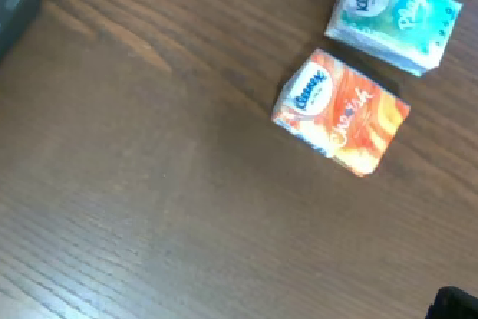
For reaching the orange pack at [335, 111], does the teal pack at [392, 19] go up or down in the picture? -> down
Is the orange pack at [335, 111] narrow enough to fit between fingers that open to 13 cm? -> Yes.
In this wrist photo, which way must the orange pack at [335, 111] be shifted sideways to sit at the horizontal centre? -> left
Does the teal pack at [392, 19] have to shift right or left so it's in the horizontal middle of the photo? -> left
